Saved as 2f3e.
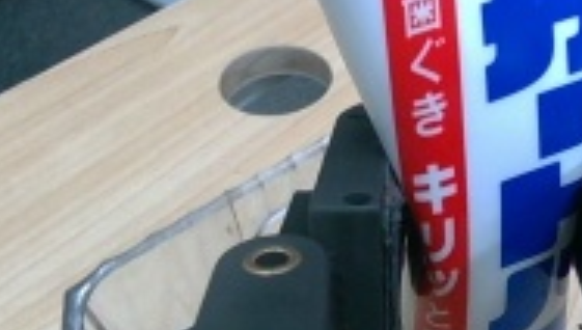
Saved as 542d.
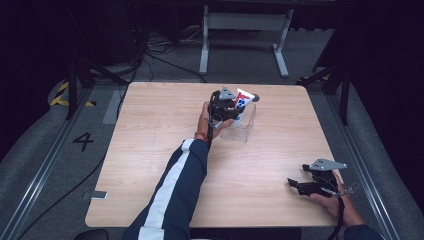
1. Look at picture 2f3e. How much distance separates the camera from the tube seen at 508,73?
Roughly 77 millimeters.
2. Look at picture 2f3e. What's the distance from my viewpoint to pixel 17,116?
Roughly 314 millimeters.
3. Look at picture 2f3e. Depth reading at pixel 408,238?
Roughly 89 millimeters.
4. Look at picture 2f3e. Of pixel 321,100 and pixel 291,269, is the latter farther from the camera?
Nope.
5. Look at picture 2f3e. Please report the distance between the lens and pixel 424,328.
Roughly 94 millimeters.
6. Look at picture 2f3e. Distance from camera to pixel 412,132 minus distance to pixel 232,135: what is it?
Roughly -210 millimeters.
